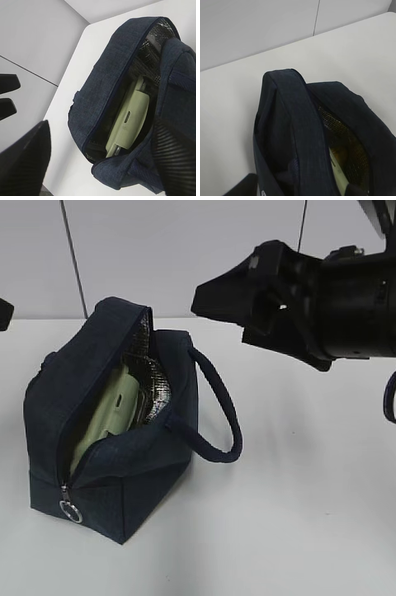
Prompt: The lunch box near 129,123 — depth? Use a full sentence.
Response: The photo places the lunch box near 129,123 at a depth of 0.298 meters.

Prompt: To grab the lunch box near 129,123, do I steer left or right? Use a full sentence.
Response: Relative to the gripper, the lunch box near 129,123 is on the right.

